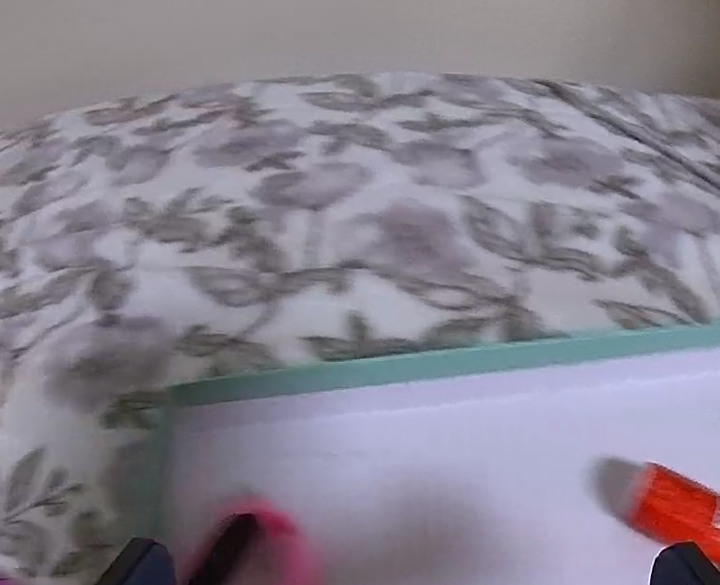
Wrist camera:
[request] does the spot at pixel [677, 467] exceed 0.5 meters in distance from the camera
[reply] No
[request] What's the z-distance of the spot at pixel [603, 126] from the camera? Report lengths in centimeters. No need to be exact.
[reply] Approximately 37 centimeters
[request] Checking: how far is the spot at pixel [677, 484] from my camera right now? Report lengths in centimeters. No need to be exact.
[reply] Approximately 17 centimeters
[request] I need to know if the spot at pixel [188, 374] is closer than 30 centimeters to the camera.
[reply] Yes
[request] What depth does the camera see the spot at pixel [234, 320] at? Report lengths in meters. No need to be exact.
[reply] Approximately 0.27 meters
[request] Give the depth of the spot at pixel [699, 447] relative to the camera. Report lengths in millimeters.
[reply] Approximately 198 millimeters
